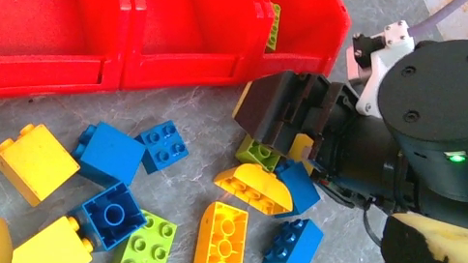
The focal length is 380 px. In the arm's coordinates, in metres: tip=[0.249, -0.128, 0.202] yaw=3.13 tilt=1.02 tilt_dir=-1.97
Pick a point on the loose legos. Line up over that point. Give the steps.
Loose legos: pixel (116, 219)
Where the gripper would land: (50, 262)
Error right in the image ≈ 0.037 m
Error up in the image ≈ 0.025 m
Image right, in the arm's axes = (cos(yaw), sin(yaw)) = (cos(3.13), sin(3.13)) = (-1.000, 0.012)
Image up, in the arm's axes = (-sin(yaw), cos(yaw)) = (-0.012, -1.000)
Move = error right × image right + error up × image up = 0.037 × (-1.000, 0.012) + 0.025 × (-0.012, -1.000) = (-0.037, -0.025) m
Target = tip + move = (0.249, -0.128) + (-0.037, -0.025) = (0.212, -0.153) m
Distance to move = √((-0.037)² + (-0.025)²) = 0.045 m
Lined up before the move (within 0.02 m)? 0.045 ≥ 0.02, so no
